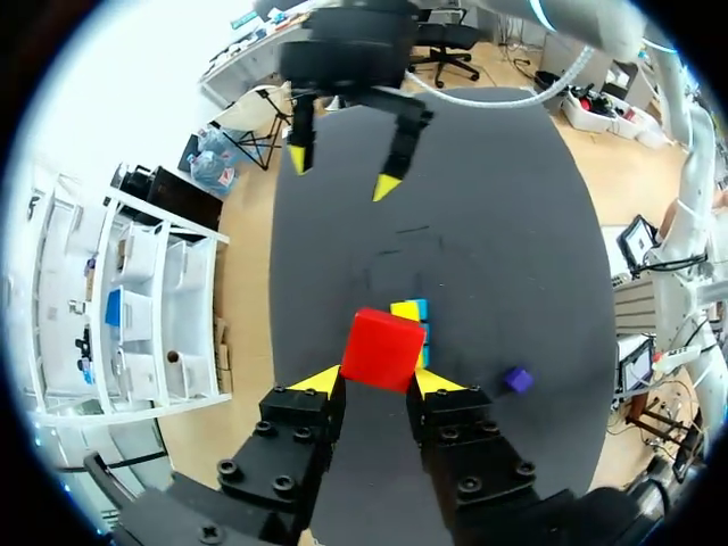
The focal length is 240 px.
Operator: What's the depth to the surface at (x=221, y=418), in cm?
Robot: 126.7 cm from the camera.
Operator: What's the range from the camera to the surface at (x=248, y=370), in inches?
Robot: Depth: 49.9 in.
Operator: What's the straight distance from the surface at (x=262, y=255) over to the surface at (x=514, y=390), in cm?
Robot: approx 144.9 cm
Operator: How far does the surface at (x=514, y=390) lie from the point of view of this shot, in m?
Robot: Approximately 0.313 m.
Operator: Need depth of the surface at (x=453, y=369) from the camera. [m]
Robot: Approximately 0.349 m.
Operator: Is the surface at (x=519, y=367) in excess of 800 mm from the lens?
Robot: No.
